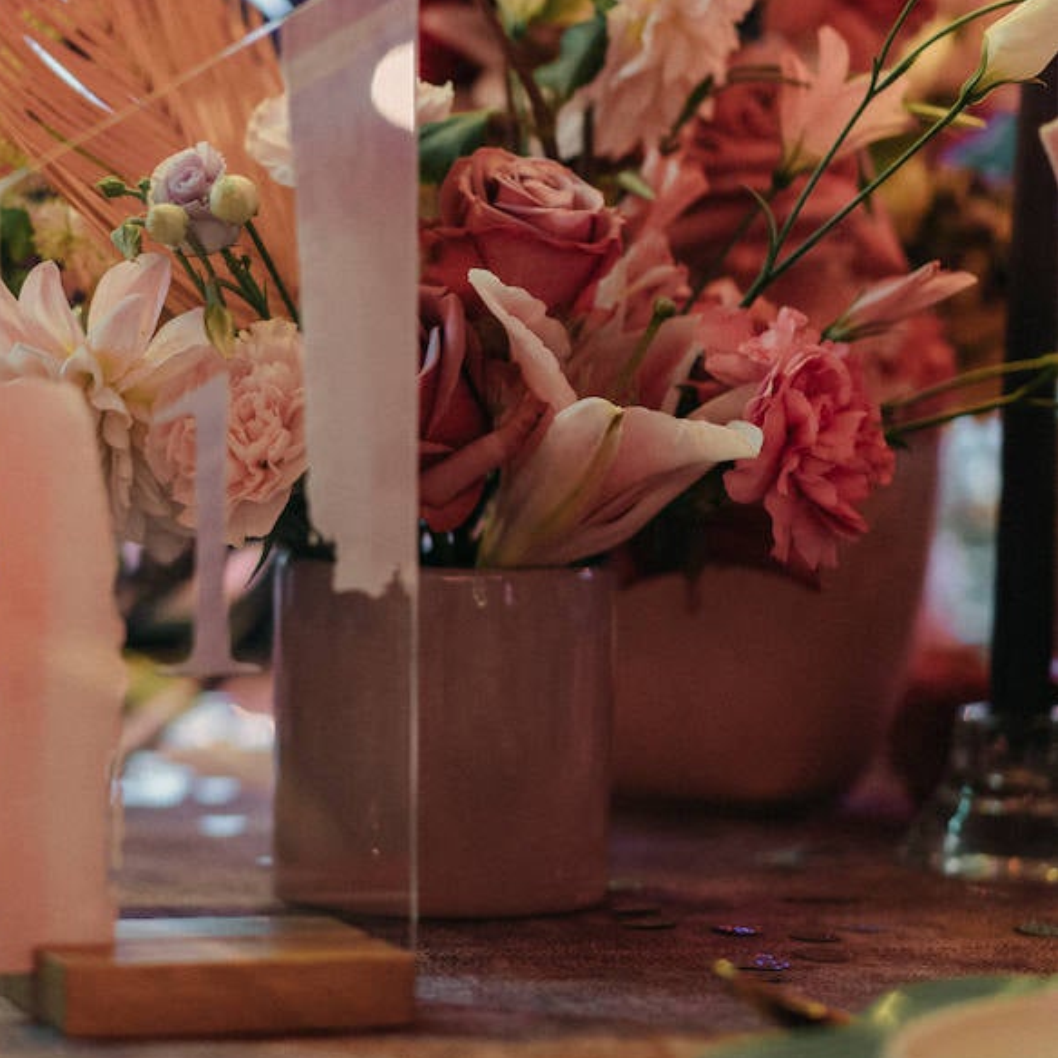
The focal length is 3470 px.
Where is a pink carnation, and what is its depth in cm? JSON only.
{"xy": [805, 439], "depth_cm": 95.9}
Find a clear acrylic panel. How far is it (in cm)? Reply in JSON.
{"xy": [218, 486], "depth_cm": 87.3}
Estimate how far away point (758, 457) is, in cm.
96.6
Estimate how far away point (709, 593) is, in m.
1.171
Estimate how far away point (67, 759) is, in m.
0.845
